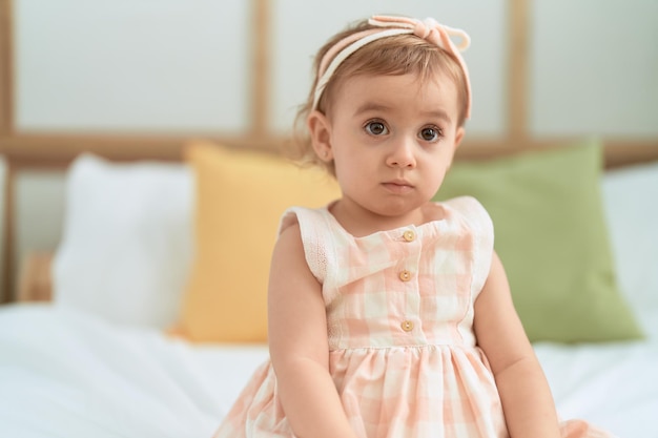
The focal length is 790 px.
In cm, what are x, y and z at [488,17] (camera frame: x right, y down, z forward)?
(48, -61, 240)

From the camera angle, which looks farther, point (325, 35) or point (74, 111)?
point (74, 111)

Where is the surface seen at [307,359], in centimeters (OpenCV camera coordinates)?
(-2, 15, 85)

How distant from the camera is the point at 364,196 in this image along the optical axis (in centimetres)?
91

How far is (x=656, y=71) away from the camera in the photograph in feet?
7.98

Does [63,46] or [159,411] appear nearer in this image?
[159,411]

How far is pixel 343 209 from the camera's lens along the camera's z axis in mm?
977

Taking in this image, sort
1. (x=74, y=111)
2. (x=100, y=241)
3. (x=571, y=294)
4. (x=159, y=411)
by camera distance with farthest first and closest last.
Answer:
1. (x=74, y=111)
2. (x=100, y=241)
3. (x=571, y=294)
4. (x=159, y=411)

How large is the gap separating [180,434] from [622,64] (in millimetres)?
1891

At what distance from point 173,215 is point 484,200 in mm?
795

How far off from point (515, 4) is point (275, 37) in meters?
0.74

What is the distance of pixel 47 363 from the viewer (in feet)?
4.89

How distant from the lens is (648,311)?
1920mm

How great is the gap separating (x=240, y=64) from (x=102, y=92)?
42 centimetres

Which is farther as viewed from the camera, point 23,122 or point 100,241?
point 23,122

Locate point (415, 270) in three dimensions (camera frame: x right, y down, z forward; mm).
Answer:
(100, 59, 908)

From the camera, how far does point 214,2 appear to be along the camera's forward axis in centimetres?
239

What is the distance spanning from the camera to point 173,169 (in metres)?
2.23

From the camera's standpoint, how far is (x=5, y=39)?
2.36 m

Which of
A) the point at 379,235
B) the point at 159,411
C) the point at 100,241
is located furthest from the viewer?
the point at 100,241

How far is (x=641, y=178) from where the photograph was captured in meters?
2.11

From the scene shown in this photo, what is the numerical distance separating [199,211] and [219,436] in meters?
1.02

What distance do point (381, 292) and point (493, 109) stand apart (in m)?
1.68
